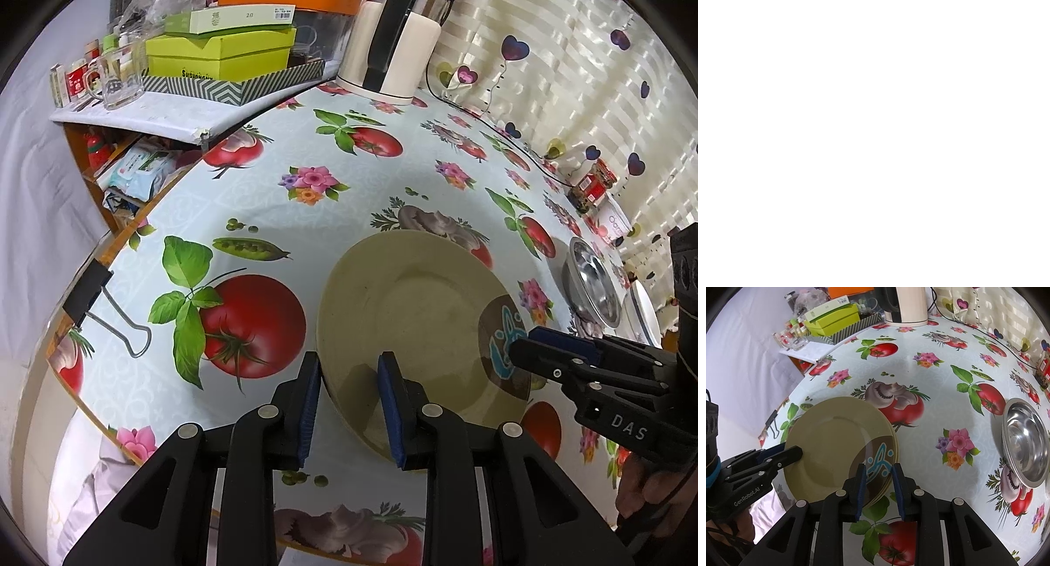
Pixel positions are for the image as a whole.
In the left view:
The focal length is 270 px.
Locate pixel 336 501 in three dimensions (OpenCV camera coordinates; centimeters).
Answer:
(-0.6, 11.5, 11.5)

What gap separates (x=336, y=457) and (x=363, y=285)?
9.7cm

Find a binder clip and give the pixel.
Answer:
[96, 296]

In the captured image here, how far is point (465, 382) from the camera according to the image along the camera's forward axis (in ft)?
0.473

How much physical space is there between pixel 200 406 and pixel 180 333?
0.046 m

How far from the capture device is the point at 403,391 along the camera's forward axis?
0.290 ft

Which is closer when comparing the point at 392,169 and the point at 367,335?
the point at 367,335

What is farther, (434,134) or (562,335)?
(434,134)

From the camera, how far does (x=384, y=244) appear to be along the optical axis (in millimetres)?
162

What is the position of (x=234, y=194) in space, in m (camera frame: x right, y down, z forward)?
(-0.091, -0.080, 0.196)

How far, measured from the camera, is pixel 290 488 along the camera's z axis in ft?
0.374

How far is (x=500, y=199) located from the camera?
29.4cm

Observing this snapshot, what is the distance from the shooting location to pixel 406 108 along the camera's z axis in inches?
14.62

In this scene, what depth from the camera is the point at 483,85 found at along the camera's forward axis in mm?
399

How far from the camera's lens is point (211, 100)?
0.889 ft

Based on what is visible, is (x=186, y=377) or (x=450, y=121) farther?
(x=450, y=121)

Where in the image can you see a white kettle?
[392,48]

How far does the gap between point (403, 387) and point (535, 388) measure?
0.172m

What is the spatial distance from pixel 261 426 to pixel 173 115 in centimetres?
38.6

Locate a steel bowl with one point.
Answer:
[593,283]
